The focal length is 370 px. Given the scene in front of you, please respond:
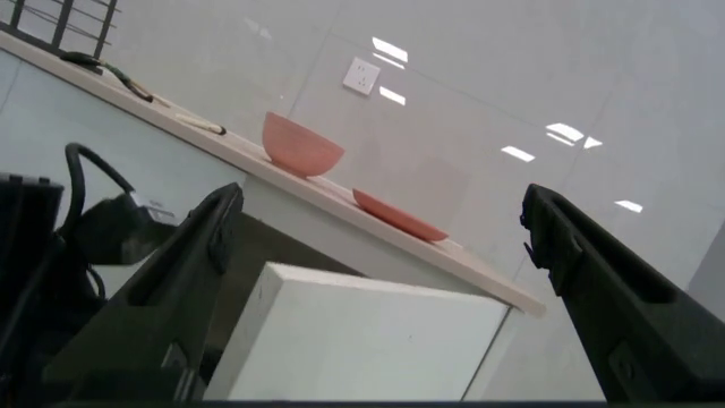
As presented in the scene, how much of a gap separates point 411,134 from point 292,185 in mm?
657

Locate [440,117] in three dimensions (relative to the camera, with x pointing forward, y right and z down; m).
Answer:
(1.055, 0.234, -0.251)

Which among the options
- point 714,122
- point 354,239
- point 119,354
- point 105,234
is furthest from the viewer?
point 714,122

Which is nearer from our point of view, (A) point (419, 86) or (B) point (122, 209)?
(B) point (122, 209)

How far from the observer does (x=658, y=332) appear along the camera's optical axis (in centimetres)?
6.6

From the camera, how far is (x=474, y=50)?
3.414 feet

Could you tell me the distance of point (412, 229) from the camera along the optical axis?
51.6 centimetres

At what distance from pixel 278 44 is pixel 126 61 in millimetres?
504

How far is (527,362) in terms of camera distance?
40.82 inches

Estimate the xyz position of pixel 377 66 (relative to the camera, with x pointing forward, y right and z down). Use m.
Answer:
(1.074, 0.057, -0.404)

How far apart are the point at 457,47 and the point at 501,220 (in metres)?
0.509

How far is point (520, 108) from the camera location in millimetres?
1029

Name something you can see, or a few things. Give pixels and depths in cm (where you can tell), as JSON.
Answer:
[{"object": "door", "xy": [363, 329]}, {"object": "bowl", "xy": [303, 143], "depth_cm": 56.4}]

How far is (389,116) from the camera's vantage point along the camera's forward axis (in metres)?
1.072

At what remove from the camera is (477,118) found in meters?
1.043

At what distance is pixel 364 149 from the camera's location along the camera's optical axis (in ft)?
3.551

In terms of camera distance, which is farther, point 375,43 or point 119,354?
point 375,43
